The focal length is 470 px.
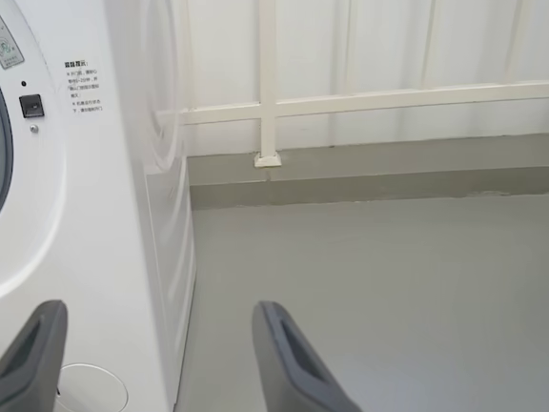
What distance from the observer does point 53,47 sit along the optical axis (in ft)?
1.262

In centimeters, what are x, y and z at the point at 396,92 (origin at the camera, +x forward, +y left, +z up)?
(125.1, -27.2, 26.5)

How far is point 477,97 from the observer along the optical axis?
4.149 ft

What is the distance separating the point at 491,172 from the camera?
1242mm

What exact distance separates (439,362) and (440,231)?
1.336 feet

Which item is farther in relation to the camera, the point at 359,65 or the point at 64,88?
the point at 359,65

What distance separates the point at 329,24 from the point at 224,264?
24.74 inches

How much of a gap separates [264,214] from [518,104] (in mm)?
720

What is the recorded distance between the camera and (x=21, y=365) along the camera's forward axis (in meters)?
0.077

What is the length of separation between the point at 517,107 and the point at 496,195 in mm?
312

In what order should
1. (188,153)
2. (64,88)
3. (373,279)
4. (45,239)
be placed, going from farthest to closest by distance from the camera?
(188,153)
(373,279)
(45,239)
(64,88)

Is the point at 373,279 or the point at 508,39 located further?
the point at 508,39

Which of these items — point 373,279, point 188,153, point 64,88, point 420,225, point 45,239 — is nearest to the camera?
point 64,88

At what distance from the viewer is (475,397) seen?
0.693 meters

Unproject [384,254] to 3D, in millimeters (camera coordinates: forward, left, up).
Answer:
(1026, -208, -98)

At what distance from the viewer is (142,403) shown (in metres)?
0.574

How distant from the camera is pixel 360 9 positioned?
1205 millimetres

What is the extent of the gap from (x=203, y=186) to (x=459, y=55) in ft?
2.169

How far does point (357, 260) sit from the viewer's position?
1007 mm

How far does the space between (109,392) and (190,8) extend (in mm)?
914

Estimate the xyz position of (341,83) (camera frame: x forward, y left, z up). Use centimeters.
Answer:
(127.6, -15.4, 29.9)

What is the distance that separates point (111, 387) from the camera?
1.838 feet

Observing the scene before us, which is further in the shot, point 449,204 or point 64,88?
point 449,204
